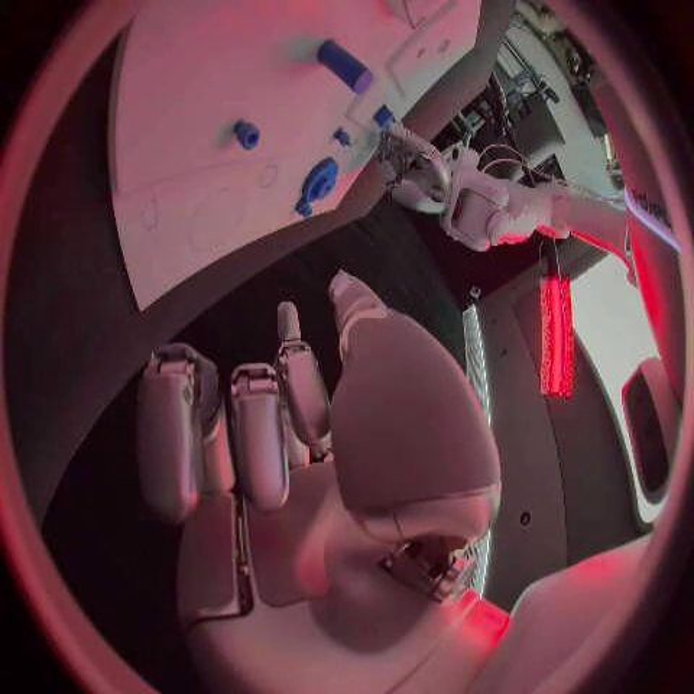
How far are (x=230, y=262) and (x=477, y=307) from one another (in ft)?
9.899

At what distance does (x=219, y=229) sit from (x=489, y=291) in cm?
315.0

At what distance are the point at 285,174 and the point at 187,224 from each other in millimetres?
115

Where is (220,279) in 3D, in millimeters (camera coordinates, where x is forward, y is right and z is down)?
(247, -178, -80)

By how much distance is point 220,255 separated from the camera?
0.626 feet

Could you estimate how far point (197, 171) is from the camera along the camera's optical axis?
9.1cm

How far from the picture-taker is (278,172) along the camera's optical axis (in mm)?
168

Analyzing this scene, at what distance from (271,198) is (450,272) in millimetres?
2796

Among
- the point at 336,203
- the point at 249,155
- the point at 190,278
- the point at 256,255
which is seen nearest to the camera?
the point at 249,155

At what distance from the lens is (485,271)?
2.226 metres

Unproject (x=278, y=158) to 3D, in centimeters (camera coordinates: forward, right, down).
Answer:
(14.9, -6.2, -14.7)

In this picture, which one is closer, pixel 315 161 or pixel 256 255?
pixel 315 161

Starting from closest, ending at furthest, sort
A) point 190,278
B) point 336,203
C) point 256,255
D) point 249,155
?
1. point 249,155
2. point 190,278
3. point 256,255
4. point 336,203

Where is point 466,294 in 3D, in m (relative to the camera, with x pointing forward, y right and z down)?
(2.417, 1.776, -0.609)

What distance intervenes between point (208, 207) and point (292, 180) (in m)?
0.111

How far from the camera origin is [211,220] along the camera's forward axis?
141 millimetres

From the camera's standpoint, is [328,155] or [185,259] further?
[328,155]

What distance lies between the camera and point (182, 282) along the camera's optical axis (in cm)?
17.3

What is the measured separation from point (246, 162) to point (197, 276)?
13.1 cm

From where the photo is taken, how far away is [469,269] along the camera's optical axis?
2298 millimetres

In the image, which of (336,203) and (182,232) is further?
(336,203)

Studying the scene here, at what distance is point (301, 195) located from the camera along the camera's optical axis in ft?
0.804

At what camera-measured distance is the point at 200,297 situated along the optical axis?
225 millimetres
